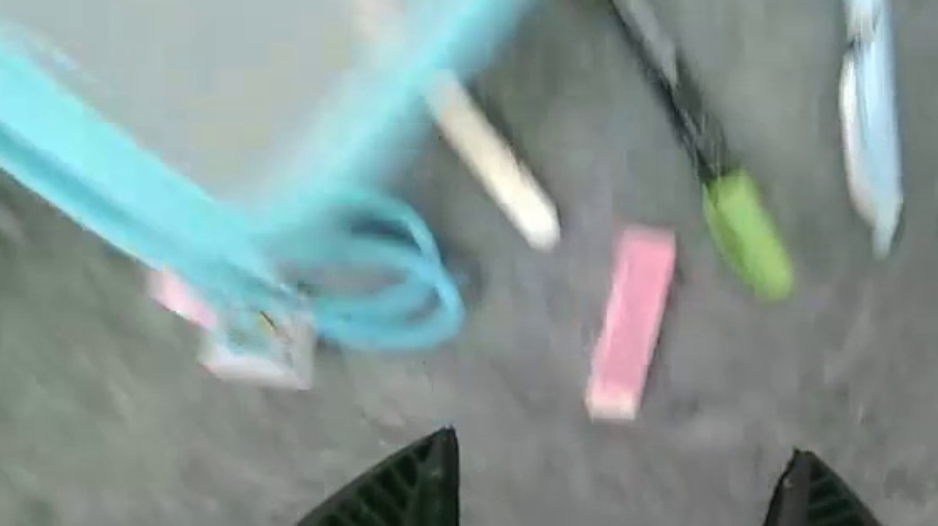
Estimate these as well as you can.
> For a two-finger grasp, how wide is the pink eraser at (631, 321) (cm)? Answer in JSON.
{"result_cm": 1.8}
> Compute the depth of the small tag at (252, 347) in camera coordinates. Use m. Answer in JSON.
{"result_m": 0.243}
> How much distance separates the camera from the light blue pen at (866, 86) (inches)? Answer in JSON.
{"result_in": 9.1}
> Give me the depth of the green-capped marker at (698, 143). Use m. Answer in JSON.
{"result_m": 0.235}
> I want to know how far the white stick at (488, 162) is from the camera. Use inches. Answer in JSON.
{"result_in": 8.9}
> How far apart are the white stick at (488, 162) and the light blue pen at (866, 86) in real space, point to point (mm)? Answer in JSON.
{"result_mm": 117}
